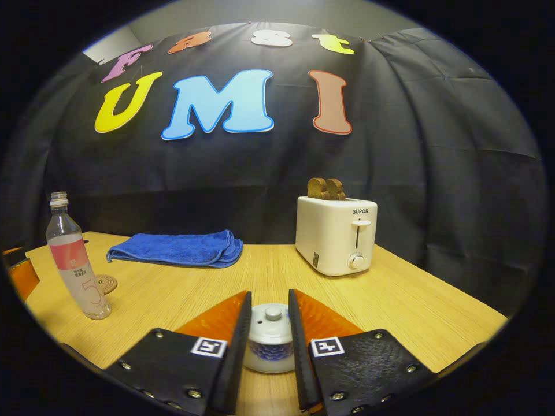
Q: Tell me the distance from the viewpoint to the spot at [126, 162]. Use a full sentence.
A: The camera depth at the spot at [126, 162] is 0.443 meters.
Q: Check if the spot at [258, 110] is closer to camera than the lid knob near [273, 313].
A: No.
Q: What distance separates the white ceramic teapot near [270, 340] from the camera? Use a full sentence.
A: The white ceramic teapot near [270, 340] lies at roughly 0.093 meters from the camera.
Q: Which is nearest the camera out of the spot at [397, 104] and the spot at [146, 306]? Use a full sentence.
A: Of the spot at [397, 104] and the spot at [146, 306], nearest the camera position is the spot at [146, 306].
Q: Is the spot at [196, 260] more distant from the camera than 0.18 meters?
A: Yes.
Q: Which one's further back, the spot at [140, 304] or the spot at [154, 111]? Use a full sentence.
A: As for the spot at [140, 304] and the spot at [154, 111], the farther away is the spot at [154, 111].
